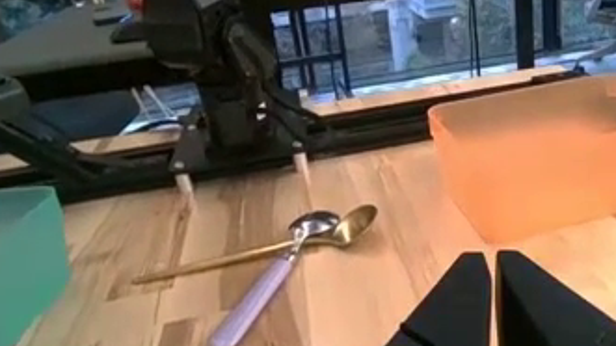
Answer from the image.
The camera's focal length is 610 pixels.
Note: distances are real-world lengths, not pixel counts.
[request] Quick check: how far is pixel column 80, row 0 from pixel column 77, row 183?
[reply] about 269.0 cm
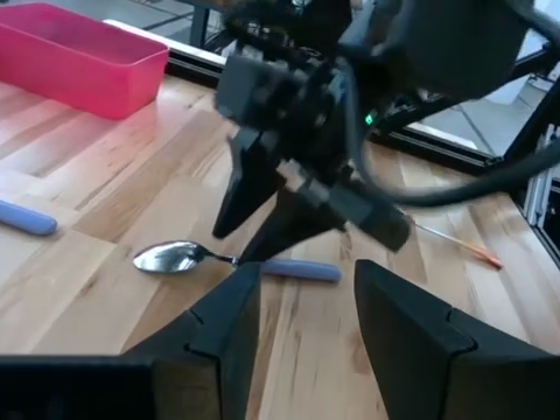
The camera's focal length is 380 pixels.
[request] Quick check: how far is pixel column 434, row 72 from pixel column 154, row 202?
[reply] about 25.7 cm
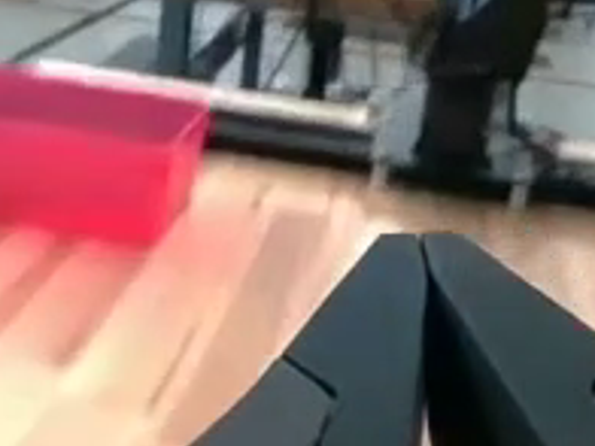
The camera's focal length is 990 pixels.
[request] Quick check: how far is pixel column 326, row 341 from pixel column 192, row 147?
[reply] about 56.9 cm
